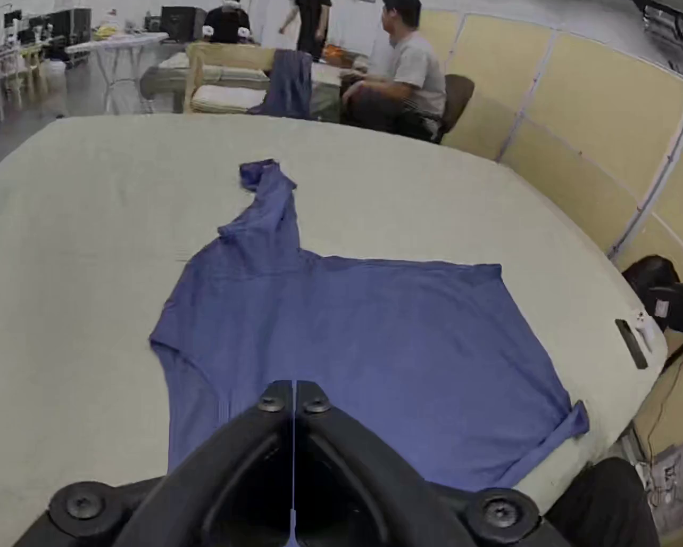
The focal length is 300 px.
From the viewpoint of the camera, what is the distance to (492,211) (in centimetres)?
81.6

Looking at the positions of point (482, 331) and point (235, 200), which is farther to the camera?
point (235, 200)

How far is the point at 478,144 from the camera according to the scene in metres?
1.939

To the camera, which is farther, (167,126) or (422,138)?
(422,138)

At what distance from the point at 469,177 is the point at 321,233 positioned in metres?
0.726

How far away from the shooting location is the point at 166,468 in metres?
0.215

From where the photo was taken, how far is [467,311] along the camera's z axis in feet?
1.581

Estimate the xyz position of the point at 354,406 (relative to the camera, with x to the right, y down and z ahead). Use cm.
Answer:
(1.7, 14.9, 32.0)

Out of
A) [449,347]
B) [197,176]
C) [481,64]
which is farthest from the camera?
[481,64]

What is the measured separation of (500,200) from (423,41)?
96.8 cm

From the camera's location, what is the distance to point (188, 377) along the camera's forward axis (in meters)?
0.285

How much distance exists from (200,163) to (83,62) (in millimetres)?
6850

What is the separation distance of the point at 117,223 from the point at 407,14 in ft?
5.264

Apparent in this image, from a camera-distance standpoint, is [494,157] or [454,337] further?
[494,157]

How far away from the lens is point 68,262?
1.040 ft

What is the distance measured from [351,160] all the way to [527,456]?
2.507ft

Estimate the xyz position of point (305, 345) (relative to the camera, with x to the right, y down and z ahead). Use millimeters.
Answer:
(-43, 88, 360)

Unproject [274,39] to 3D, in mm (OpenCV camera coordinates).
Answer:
(-1210, -4759, 4820)

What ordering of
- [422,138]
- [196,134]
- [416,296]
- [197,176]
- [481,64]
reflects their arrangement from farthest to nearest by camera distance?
[481,64], [422,138], [196,134], [197,176], [416,296]

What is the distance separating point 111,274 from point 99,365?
0.460ft

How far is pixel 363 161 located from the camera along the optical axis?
31.73 inches

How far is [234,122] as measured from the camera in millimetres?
812

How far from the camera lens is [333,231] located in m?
0.535
